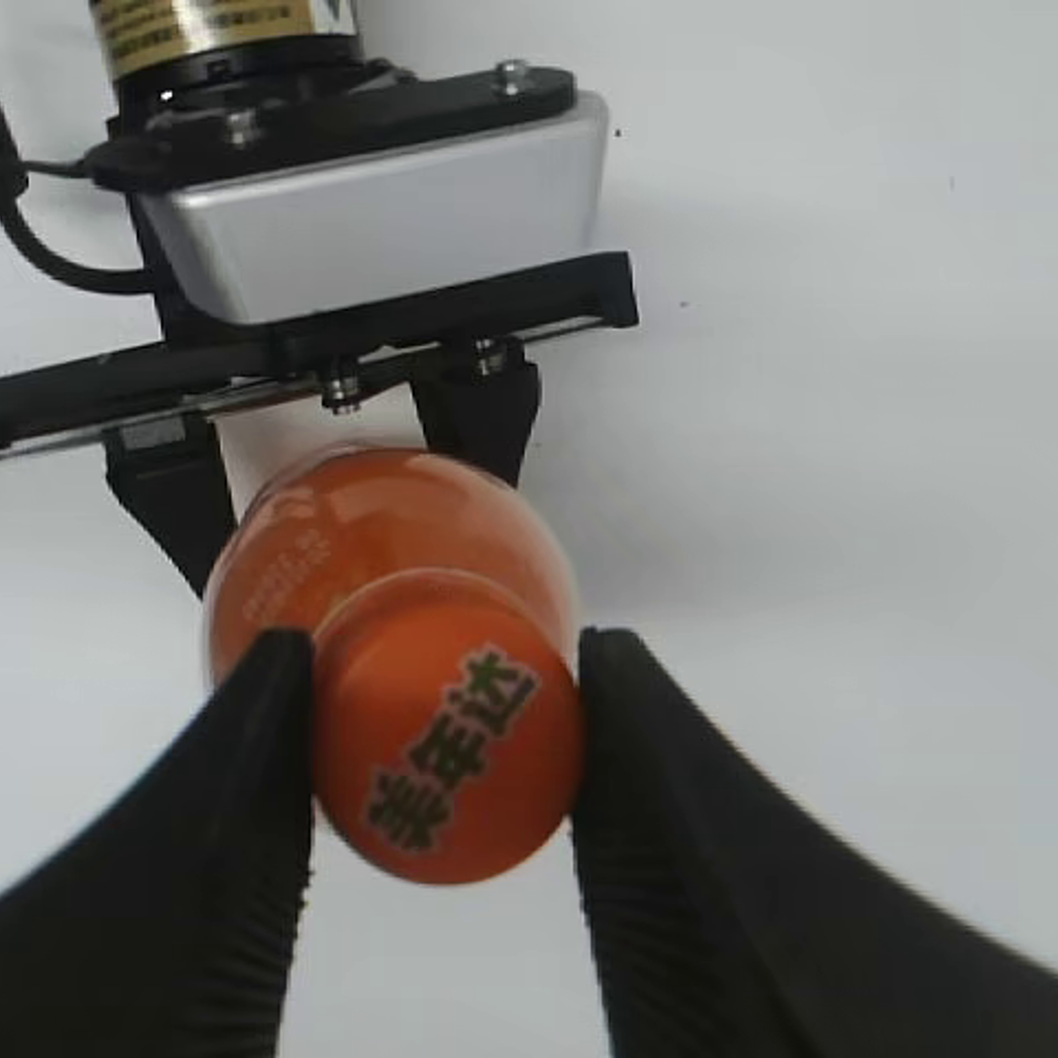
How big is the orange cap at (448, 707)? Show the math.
Real span ≈ 3.0 cm
Opposite edges: (448, 576), (448, 882)
Span in the image = 882 - 576 = 306 px
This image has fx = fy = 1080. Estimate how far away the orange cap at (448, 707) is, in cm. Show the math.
Distance from the camera = focal length × real span / span in the image = 1080 × 3.0 / 306 = 10.6 cm
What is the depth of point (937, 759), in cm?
38.7
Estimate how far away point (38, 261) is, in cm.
24.3
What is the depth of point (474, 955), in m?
0.363
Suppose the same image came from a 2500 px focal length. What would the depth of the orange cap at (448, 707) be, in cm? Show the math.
Distance from the camera = focal length × real span / span in the image = 2500 × 3.0 / 306 = 24.5 cm
